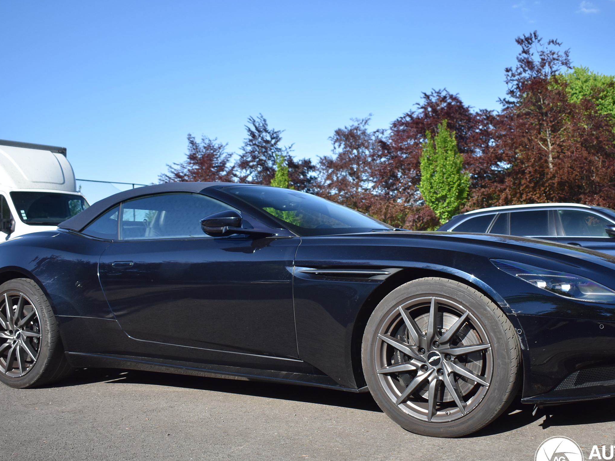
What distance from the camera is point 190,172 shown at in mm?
33558

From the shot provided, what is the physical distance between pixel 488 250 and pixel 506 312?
1.16 ft

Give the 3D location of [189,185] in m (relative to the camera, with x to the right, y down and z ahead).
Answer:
(-0.78, -0.30, 4.02)

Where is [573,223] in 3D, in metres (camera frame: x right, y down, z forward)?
(3.66, -0.09, 8.02)

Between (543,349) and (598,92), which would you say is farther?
(598,92)

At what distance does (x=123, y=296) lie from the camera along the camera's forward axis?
3.78 metres

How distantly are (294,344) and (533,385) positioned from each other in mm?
1226

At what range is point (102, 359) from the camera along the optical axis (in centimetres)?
395

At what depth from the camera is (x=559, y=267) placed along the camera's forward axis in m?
2.78

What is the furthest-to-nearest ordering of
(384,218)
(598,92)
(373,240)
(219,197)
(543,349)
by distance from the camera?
(598,92) > (384,218) > (219,197) > (373,240) > (543,349)

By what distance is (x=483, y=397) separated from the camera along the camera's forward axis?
2707 mm

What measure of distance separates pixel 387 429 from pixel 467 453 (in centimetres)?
50

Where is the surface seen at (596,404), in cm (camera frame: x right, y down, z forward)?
(163, 98, 328)

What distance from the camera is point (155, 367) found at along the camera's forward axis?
3.76 metres

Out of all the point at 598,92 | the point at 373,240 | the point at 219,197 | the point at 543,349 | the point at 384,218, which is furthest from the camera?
the point at 598,92

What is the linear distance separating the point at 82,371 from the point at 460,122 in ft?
81.1

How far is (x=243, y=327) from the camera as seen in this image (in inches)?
132

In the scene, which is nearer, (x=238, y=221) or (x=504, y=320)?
(x=504, y=320)

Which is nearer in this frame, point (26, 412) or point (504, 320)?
point (504, 320)

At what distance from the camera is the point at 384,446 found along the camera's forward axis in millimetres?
2762

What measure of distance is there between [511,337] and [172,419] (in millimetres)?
1899

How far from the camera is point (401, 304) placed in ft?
9.55

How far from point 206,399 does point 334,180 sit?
29359 millimetres
